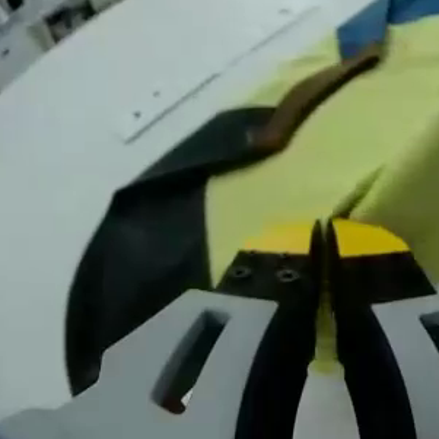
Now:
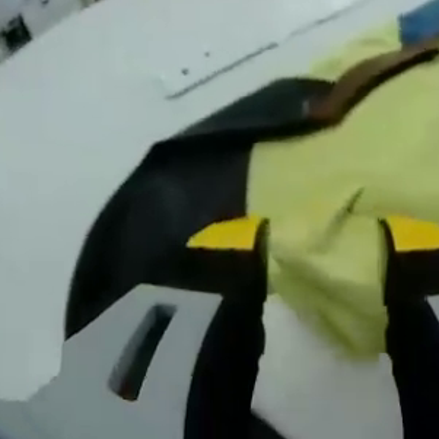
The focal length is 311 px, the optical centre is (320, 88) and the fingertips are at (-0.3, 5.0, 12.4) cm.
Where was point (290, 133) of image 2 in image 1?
[240, 164]
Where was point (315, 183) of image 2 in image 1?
[269, 211]
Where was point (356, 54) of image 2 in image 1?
[296, 74]
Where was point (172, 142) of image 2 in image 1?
[130, 188]
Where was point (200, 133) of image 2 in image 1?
[154, 176]
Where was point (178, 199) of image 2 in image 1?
[146, 243]
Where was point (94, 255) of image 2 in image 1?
[81, 307]
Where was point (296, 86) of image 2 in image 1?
[238, 117]
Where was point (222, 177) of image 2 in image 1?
[183, 215]
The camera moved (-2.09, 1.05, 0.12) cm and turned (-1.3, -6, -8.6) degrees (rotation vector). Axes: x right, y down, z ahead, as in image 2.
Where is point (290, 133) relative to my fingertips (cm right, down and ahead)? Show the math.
Same point in image 1: (240, 164)
Lens distortion: too large to triangulate
Depth by eye ≈ 21.8 cm
Right of the camera = (x − centre x) × depth ÷ focal length = (290 − 320) × 21.8 ÷ 311 = -2.1 cm
Down from the camera = (y − centre y) × depth ÷ focal length = (133 − 88) × 21.8 ÷ 311 = 3.2 cm
From the fingertips = (right, down, depth) − fingertips = (-2.1, 3.2, 21.8) − (-0.3, 5.0, 12.4) = (-1.8, -1.8, 9.4) cm
Between the fingers? no
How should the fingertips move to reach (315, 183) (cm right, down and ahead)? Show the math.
Same point in image 1: (269, 211)
Lens distortion: too large to triangulate
Depth by eye ≈ 18.6 cm
Right of the camera = (x − centre x) × depth ÷ focal length = (315 − 320) × 18.6 ÷ 311 = -0.3 cm
Down from the camera = (y − centre y) × depth ÷ focal length = (183 − 88) × 18.6 ÷ 311 = 5.7 cm
From the fingertips = (right, down, depth) − fingertips = (-0.3, 5.7, 18.6) − (-0.3, 5.0, 12.4) = (0.0, 0.7, 6.2) cm
Between the fingers? no
